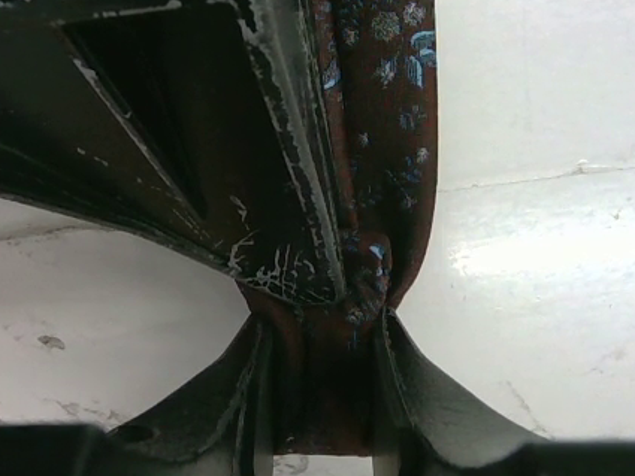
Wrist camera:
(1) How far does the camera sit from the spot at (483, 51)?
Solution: 136 mm.
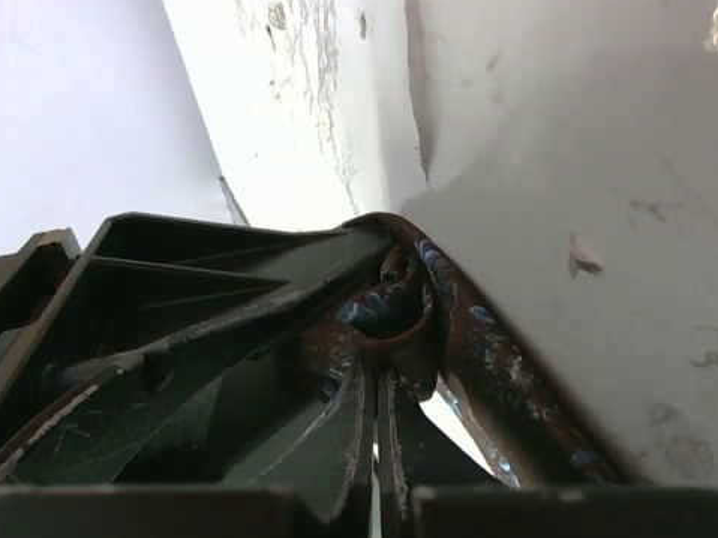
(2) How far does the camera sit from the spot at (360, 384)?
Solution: 125 mm.
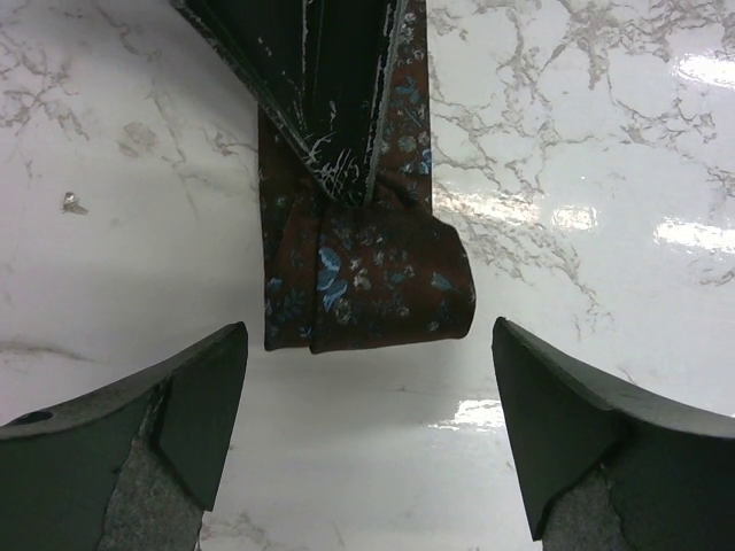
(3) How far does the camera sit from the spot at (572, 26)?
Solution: 178 mm.
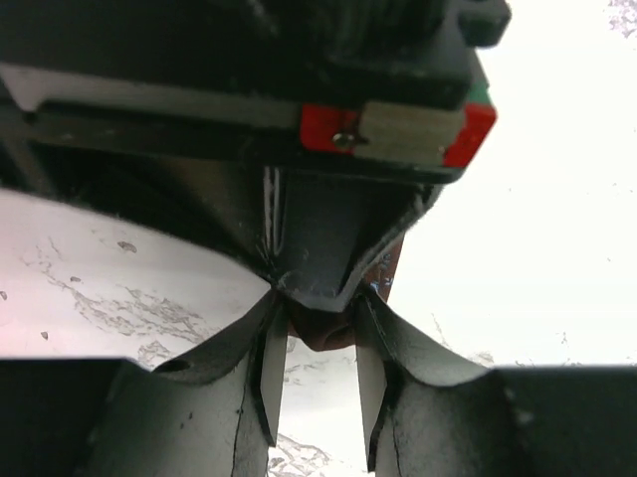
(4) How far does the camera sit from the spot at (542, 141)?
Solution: 137 mm.
